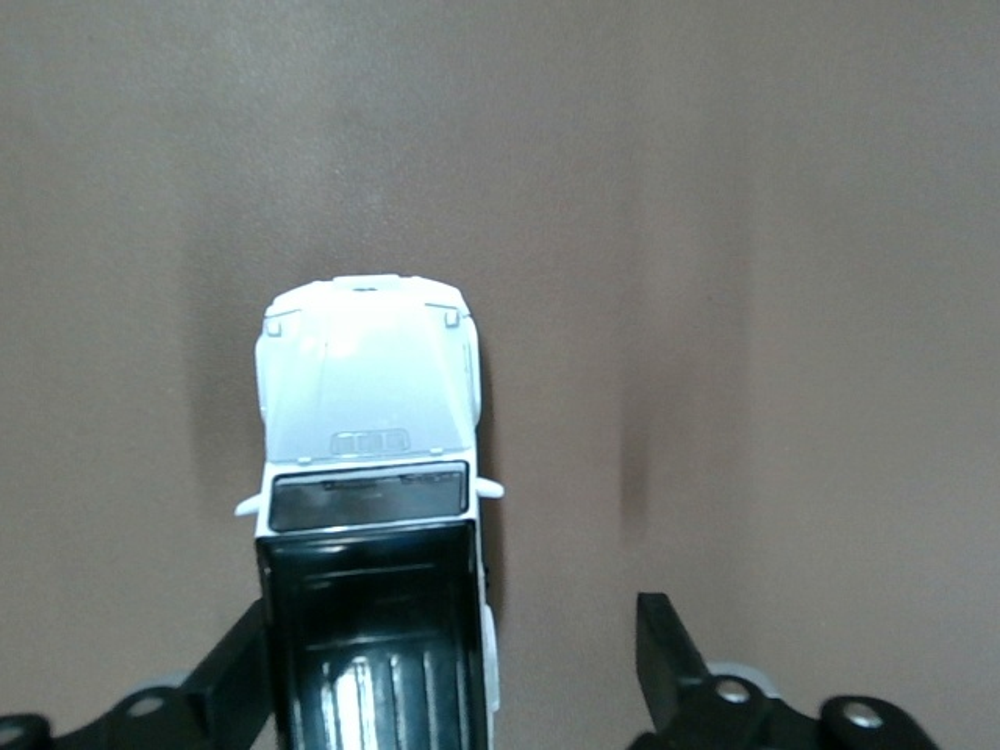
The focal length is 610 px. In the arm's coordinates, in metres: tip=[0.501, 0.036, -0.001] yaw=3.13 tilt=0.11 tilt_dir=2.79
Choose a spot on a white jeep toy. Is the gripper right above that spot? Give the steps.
White jeep toy: pixel (369, 469)
Spot straight below the gripper: (466, 610)
Gap right in the picture ≈ -0.021 m
Gap up in the picture ≈ 0.047 m
Picture right, in the arm's axes = (cos(yaw), sin(yaw)) = (cos(3.13), sin(3.13)) = (-1.000, 0.012)
Picture up, in the arm's axes = (-sin(yaw), cos(yaw)) = (-0.012, -1.000)
Move = gap right · picture right + gap up · picture up = -0.021 · (-1.000, 0.012) + 0.047 · (-0.012, -1.000) = (0.020, -0.047) m
New position = tip + move = (0.501, 0.036) + (0.020, -0.047) = (0.521, -0.011) m
Length of the move = √(0.020² + (-0.047)²) = 0.051 m
Lined up (within 0.02 m)? 0.051 ≥ 0.02, so no
